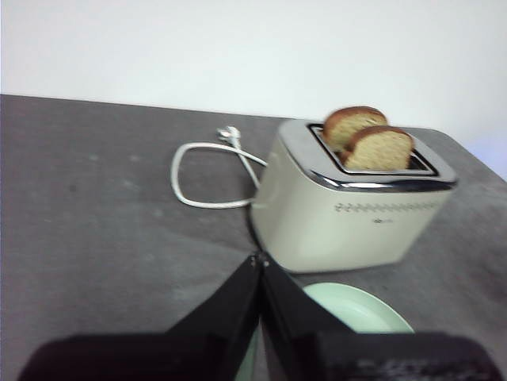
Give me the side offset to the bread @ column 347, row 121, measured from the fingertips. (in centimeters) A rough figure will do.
12 centimeters to the right
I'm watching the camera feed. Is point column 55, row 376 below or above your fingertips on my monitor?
below
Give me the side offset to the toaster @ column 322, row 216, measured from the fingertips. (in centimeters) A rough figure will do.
8 centimeters to the right
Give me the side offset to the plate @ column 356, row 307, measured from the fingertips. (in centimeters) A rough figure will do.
13 centimeters to the right
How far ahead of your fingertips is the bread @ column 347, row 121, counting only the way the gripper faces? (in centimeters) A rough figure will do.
36 centimeters
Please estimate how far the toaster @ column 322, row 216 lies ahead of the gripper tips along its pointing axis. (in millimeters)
285 millimeters
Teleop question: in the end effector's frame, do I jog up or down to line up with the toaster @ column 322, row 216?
down
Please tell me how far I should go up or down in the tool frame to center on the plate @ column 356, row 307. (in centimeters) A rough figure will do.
24 centimeters down
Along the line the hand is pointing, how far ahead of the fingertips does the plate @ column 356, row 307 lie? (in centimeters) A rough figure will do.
28 centimeters
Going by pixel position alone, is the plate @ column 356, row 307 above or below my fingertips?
below
